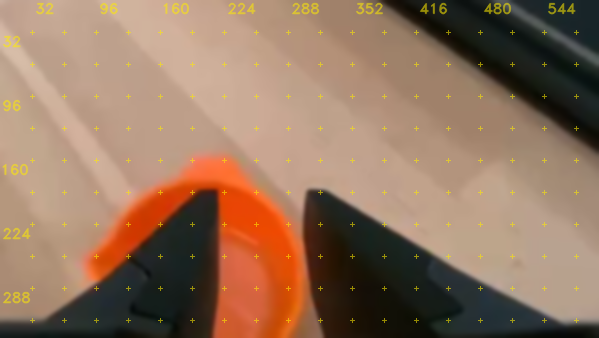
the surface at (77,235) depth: 221 mm
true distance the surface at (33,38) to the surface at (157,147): 102 mm
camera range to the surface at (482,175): 221 mm
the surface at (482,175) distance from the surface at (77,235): 168 mm
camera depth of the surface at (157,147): 234 mm
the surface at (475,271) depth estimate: 208 mm
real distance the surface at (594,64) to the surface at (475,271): 91 mm
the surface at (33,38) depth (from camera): 263 mm
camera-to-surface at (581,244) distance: 208 mm
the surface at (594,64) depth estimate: 217 mm
